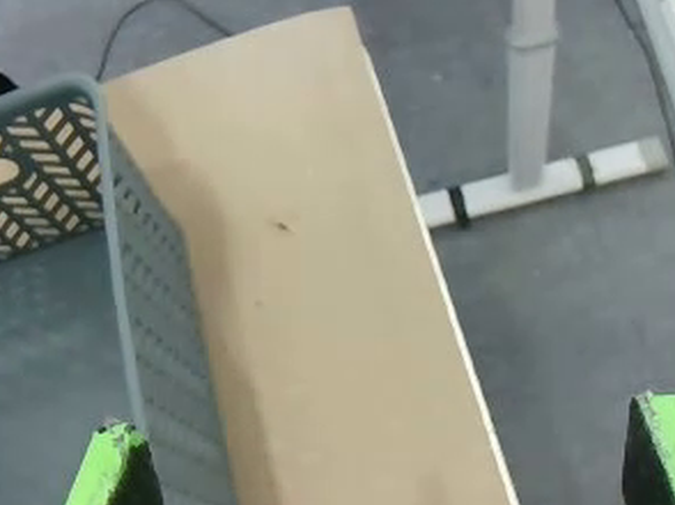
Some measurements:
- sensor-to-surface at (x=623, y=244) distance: 4 feet.
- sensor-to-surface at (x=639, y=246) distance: 4 feet.
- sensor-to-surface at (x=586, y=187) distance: 5 feet.
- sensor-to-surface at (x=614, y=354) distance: 4 feet.
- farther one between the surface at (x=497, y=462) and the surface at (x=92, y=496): The surface at (x=497, y=462).
